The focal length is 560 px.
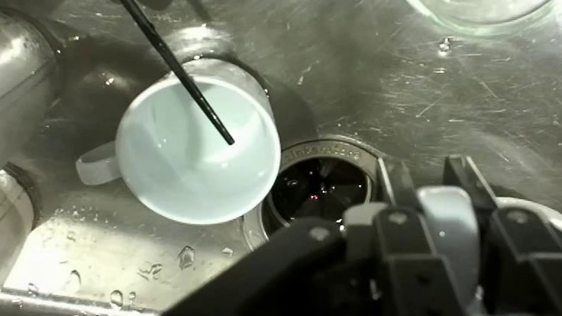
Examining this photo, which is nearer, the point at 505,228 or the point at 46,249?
the point at 505,228

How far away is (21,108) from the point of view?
0.929 feet

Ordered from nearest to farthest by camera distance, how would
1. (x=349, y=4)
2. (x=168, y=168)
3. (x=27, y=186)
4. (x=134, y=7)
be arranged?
1. (x=134, y=7)
2. (x=168, y=168)
3. (x=349, y=4)
4. (x=27, y=186)

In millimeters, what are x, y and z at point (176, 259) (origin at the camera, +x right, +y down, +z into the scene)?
(-75, 73, 416)

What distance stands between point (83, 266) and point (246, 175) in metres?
0.17

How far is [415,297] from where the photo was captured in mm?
89

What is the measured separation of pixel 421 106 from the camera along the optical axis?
0.37 meters

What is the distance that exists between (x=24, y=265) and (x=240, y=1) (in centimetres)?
24.5

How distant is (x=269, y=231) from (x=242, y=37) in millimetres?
143

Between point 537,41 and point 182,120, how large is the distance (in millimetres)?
227

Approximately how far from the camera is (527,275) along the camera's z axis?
0.332 feet

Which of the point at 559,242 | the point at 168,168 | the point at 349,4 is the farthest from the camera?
the point at 349,4

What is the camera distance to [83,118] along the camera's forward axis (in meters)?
0.38

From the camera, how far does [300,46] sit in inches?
13.93

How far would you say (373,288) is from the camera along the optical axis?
0.12 metres

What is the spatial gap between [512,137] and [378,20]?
0.13 metres

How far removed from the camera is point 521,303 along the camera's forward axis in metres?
0.10

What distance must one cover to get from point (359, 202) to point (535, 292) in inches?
12.37

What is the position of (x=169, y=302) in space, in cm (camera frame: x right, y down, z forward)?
(-8.2, 10.7, 42.7)

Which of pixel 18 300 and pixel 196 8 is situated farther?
pixel 18 300

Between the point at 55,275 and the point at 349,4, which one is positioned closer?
the point at 349,4

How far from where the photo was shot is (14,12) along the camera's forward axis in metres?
0.35

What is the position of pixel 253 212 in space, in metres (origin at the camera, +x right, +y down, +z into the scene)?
(-0.019, 0.039, 0.406)
